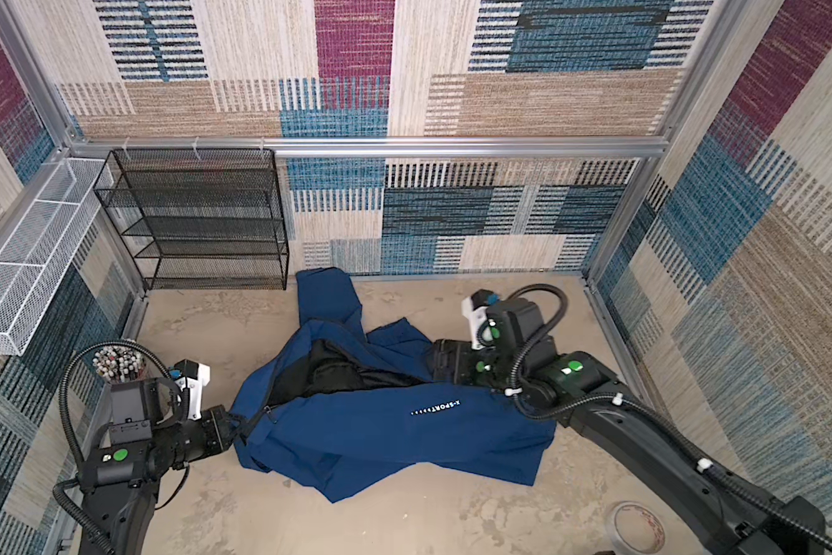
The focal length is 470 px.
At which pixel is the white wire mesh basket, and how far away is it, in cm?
(0, 316), 71.3 cm
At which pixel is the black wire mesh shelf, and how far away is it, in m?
(189, 218), 1.119 m
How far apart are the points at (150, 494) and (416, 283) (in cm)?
86.4
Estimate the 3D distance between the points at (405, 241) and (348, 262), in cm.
15.8
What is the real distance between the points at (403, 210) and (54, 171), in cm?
71.7
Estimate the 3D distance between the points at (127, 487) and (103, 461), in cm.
4.9
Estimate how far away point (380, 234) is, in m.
1.168
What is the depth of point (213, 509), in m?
0.866
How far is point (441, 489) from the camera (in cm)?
90.0
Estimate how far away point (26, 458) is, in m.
0.829
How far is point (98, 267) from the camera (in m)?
1.082
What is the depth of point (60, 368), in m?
0.930
